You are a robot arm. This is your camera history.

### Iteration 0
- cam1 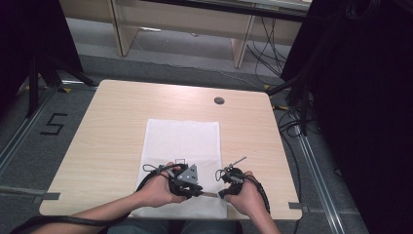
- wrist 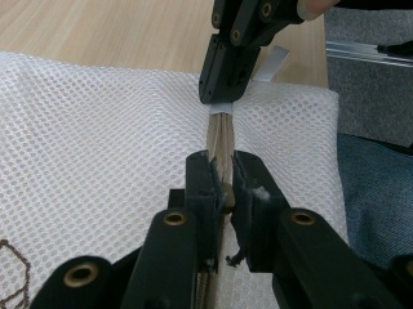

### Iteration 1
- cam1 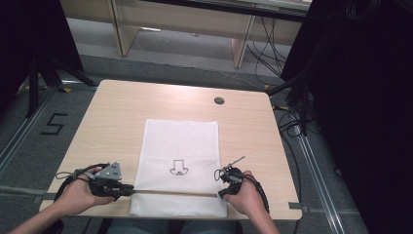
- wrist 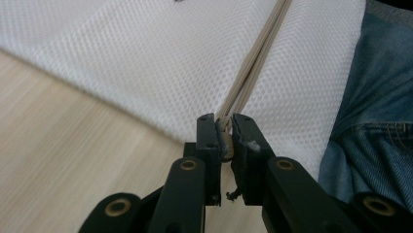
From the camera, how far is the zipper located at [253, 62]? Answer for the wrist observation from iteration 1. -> Around 17cm
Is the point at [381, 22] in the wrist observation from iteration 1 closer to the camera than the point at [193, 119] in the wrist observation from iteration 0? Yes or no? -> No
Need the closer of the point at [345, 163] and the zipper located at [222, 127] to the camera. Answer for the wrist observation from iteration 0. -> The zipper located at [222, 127]
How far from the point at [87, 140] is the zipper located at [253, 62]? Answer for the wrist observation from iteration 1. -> Around 14cm
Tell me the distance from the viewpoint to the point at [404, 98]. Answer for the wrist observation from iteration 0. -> Around 96cm
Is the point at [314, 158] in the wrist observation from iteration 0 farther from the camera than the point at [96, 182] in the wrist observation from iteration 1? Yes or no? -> Yes
